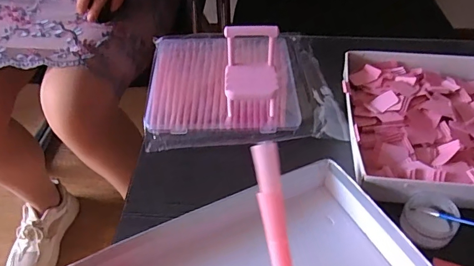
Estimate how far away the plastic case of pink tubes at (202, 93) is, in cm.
59.5
